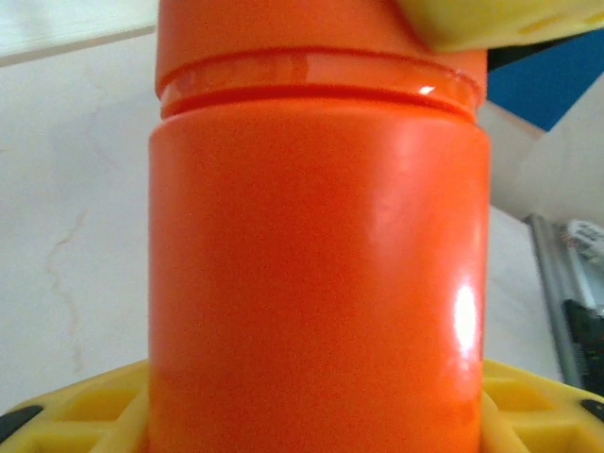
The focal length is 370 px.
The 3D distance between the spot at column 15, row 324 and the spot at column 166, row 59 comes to 264 mm.
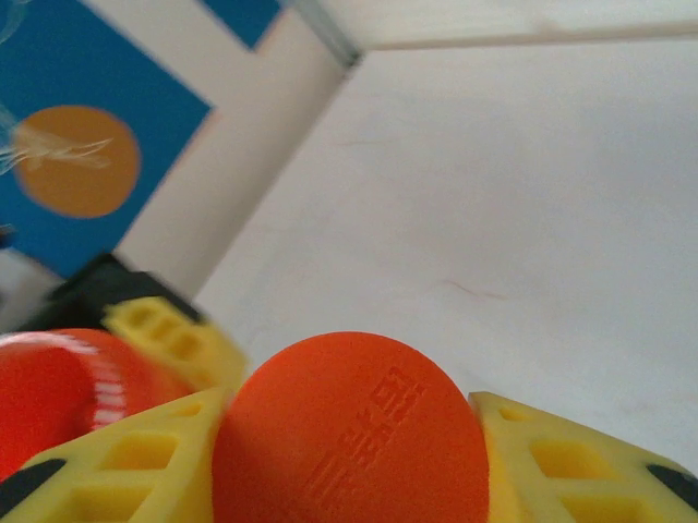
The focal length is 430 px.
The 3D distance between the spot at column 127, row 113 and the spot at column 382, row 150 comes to 383 mm.
